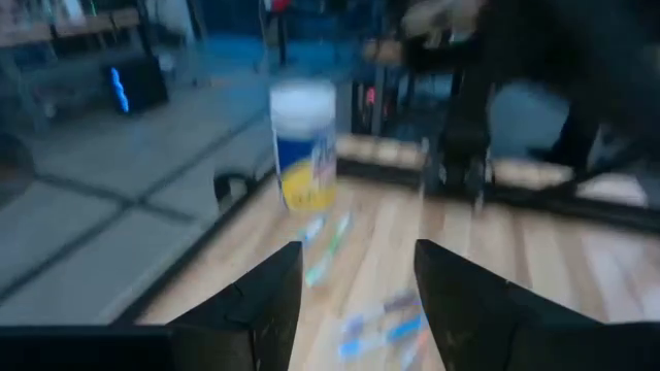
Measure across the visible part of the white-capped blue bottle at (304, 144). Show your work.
Physical size ≈ 9.7 cm
Edge pixels: (274, 144), (334, 144)
Apparent size = 334 − 274 = 60 px
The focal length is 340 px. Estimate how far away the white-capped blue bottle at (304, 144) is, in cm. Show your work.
Depth = focal length × physical size / apparent size = 340 × 9.7 / 60 = 55.0 cm
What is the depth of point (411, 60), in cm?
13.3
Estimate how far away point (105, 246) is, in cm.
179.5
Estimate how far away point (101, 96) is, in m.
3.48
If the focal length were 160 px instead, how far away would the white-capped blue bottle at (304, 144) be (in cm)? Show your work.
Depth = focal length × physical size / apparent size = 160 × 9.7 / 60 = 25.9 cm
